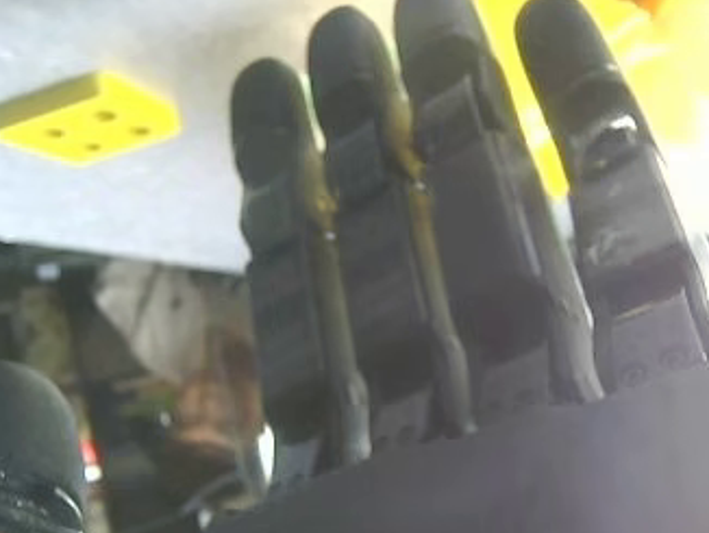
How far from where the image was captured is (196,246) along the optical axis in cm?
41.4

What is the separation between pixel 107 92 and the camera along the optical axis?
203 mm

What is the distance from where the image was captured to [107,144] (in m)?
0.232

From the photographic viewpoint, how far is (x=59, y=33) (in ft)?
0.589

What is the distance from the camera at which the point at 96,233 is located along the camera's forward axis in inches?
13.62

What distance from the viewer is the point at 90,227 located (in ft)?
1.090

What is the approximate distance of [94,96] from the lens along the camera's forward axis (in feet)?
0.664

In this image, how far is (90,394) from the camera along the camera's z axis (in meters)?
1.122
